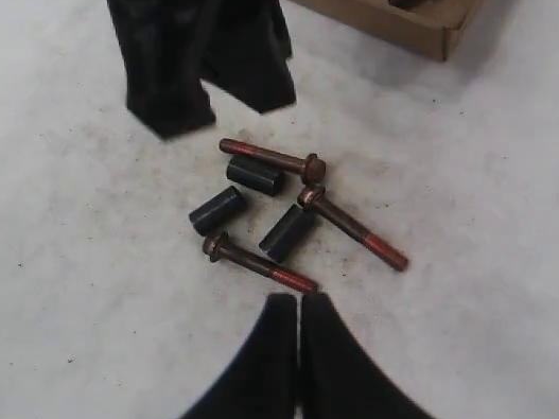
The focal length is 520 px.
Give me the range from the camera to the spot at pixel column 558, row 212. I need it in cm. Close to 28.4 cm.
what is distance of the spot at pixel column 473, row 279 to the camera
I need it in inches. Around 11.4 in.
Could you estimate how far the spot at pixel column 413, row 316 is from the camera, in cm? I'd estimate 29.3 cm.
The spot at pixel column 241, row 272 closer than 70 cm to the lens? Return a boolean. true
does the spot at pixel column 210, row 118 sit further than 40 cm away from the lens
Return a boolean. false
